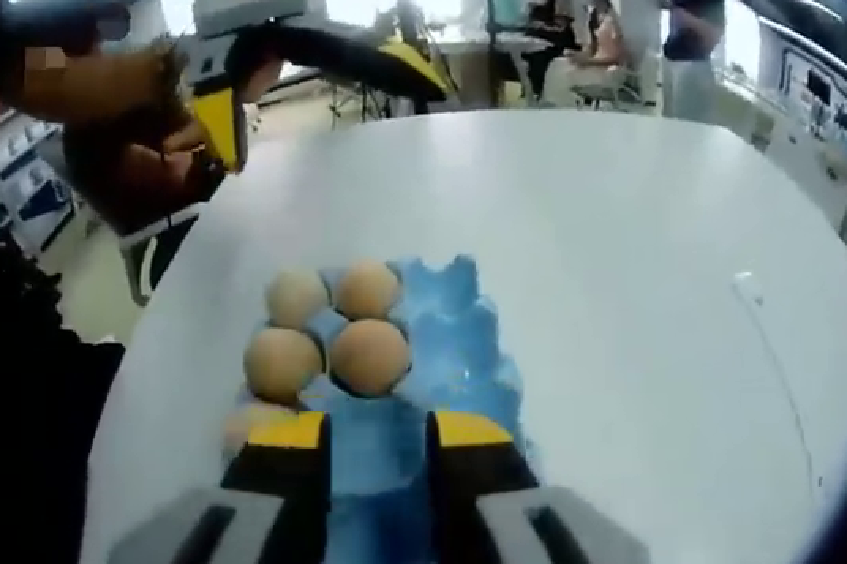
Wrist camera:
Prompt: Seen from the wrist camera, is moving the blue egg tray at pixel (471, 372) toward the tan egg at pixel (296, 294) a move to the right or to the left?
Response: left

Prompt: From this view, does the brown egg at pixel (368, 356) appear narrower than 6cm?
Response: Yes.

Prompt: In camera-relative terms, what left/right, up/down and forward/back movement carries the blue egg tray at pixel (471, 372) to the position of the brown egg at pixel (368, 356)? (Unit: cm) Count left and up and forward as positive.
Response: [+5.2, +1.3, -1.0]

